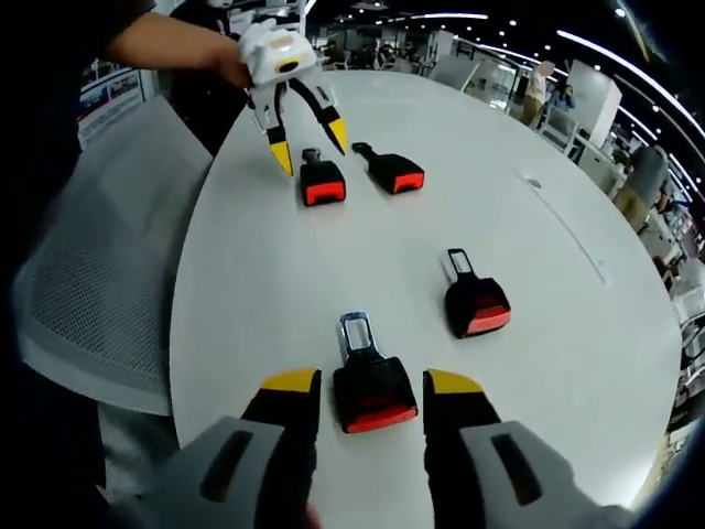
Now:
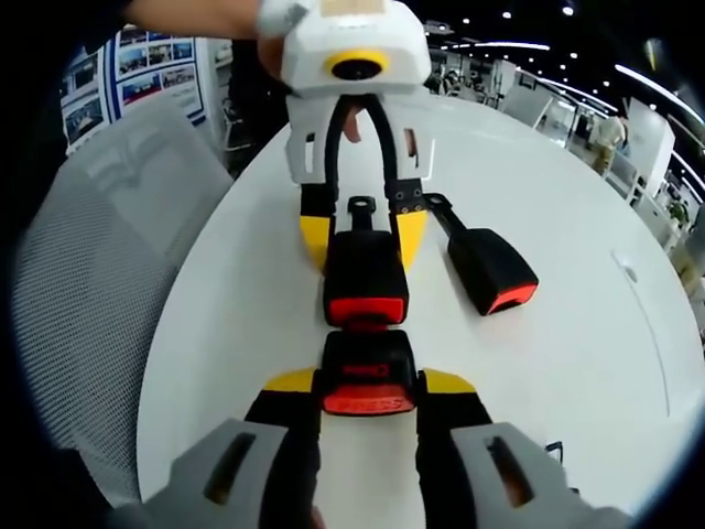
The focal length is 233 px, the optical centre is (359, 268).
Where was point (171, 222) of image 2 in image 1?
[177, 184]
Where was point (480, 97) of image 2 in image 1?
[416, 67]
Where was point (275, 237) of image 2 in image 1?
[259, 179]
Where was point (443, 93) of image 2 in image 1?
[377, 66]
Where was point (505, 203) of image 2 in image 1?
[413, 143]
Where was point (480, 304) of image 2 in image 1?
[389, 189]
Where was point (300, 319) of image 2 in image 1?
[286, 210]
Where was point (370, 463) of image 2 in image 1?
[340, 266]
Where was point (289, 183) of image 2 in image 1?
[257, 150]
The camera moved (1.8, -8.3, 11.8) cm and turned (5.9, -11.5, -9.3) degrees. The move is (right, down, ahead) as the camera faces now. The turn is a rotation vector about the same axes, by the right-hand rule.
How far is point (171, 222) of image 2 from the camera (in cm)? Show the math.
In image 1: (177, 184)
Lens distortion: too large to triangulate
Depth by eye ≈ 19.6 cm
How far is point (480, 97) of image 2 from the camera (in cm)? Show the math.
In image 1: (416, 67)
Lens distortion: too large to triangulate
Depth by eye ≈ 355.4 cm
